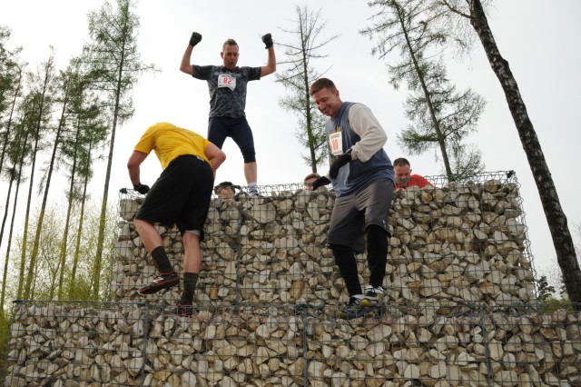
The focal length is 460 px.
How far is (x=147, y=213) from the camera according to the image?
3.34m

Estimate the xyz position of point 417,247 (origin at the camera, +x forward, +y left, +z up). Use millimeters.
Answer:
(3863, -1074, -458)

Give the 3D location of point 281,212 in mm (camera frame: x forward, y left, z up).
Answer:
(4137, 78, -169)

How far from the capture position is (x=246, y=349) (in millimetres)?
2977

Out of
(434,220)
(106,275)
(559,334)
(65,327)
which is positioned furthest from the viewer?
(106,275)

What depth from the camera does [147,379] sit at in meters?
3.01

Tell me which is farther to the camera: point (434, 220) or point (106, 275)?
point (106, 275)

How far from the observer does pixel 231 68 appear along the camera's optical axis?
4.73 m

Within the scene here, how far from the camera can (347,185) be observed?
3.41 m

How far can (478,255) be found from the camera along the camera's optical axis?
3.77 metres

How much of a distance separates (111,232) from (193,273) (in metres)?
8.98

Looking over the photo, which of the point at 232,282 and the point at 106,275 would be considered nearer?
the point at 232,282

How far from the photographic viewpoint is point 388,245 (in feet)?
12.8

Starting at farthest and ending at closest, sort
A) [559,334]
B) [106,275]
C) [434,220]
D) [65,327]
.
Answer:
[106,275]
[434,220]
[65,327]
[559,334]

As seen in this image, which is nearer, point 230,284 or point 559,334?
point 559,334

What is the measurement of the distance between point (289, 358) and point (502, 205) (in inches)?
89.5

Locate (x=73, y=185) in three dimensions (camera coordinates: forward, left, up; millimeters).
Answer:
(13773, 6544, 233)

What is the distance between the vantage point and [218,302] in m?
3.90

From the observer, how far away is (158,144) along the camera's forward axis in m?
3.63

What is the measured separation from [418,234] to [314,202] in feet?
3.12

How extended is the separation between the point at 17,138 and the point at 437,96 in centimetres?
1187

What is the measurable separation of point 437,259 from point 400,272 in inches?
12.6

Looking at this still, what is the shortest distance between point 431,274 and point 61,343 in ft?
9.48
